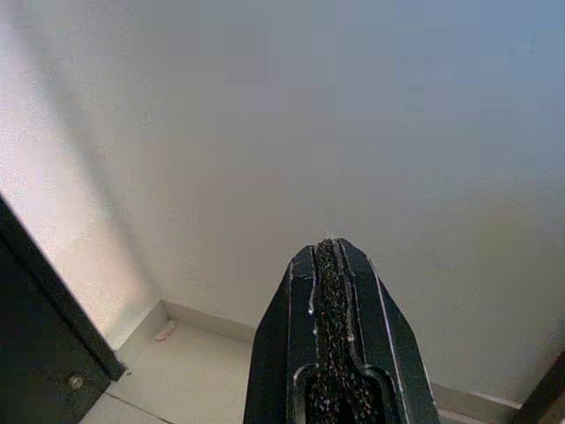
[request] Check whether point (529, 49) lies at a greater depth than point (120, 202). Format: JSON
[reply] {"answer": false}
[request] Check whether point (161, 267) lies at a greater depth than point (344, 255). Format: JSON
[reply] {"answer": true}
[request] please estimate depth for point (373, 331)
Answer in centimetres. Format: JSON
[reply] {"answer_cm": 6.9}
